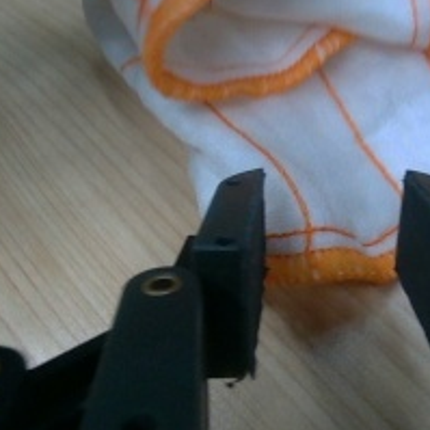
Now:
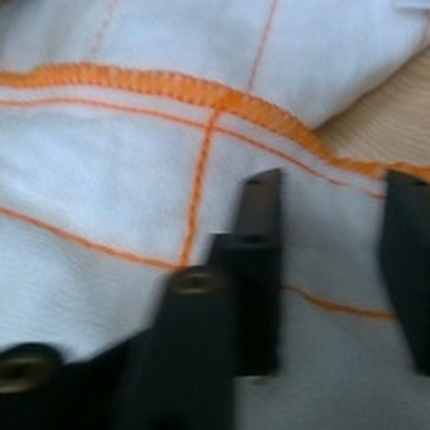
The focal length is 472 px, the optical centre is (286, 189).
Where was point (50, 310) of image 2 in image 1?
hidden
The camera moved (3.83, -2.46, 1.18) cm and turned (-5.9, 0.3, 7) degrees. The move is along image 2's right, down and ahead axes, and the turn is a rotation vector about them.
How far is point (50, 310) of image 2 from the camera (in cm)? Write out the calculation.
Same point in image 1: hidden, so can't triangulate
Depth by eye ≈ 8.1 cm
